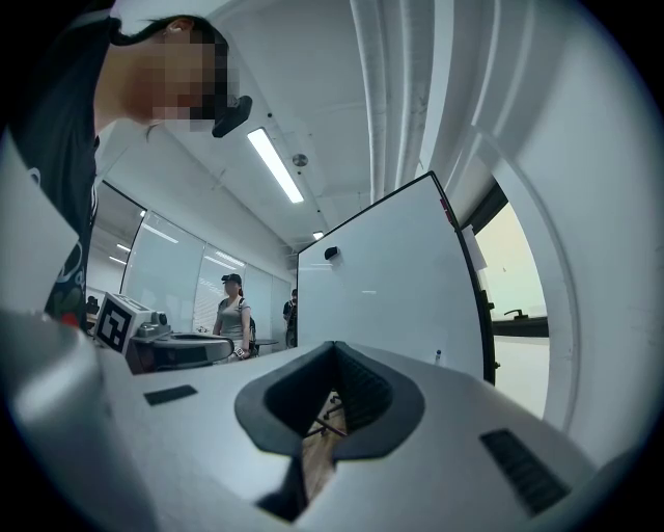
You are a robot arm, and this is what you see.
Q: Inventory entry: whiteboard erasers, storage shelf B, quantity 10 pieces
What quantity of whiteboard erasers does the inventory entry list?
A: 10 pieces
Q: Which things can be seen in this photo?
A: People, a whiteboard, ceiling lights, a gripper, a cube with a printed pattern
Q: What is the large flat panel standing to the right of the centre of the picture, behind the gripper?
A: A whiteboard
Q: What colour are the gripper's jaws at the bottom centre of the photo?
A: The gripper's jaws are black.
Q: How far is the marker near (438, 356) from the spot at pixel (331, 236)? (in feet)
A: 3.0
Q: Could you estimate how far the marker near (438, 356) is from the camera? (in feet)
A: 1.4
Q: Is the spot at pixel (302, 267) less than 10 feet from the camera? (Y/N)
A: Y.
